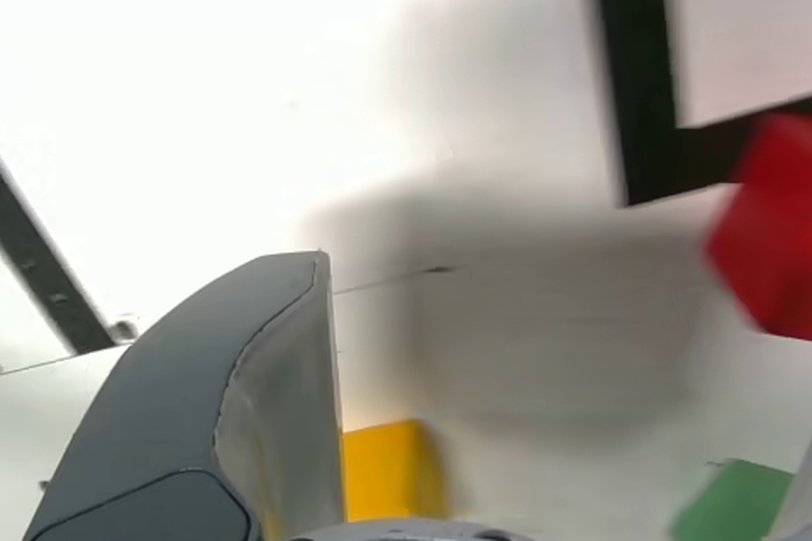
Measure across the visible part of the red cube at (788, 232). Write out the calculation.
True size ≈ 5.4 cm
Edges: (788, 116), (788, 336)
Apparent size = 336 - 116 = 220 px
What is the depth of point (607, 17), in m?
0.156
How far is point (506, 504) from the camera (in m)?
0.255
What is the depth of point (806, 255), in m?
0.142
